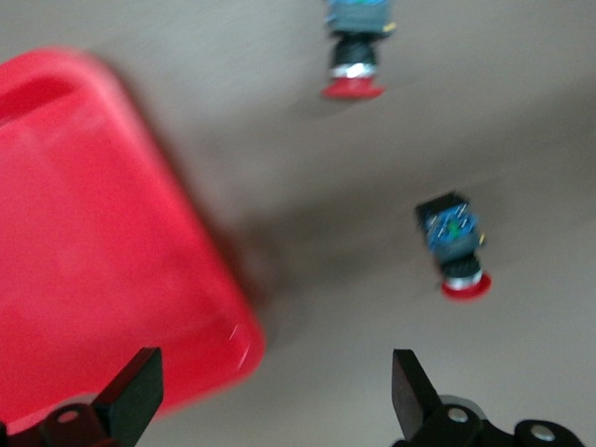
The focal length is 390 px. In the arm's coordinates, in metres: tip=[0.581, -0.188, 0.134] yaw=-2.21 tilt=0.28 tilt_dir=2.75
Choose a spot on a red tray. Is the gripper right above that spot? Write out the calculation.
Red tray: pixel (102, 266)
Going straight down, the gripper lands at: (275, 226)
Gap right in the image ≈ -0.132 m
Gap up in the image ≈ -0.025 m
Image right, in the arm's axes = (cos(yaw), sin(yaw)) = (cos(-2.21), sin(-2.21)) = (-0.597, -0.803)
Image up, in the arm's axes = (-sin(yaw), cos(yaw)) = (0.803, -0.597)
Move = gap right × image right + gap up × image up = -0.132 × (-0.597, -0.803) + (-0.025) × (0.803, -0.597) = (0.059, 0.121) m
New position = tip + move = (0.581, -0.188) + (0.059, 0.121) = (0.640, -0.067) m
Length of the move = √(0.059² + 0.121²) = 0.135 m
Lined up (within 0.02 m)? 0.135 ≥ 0.02, so no
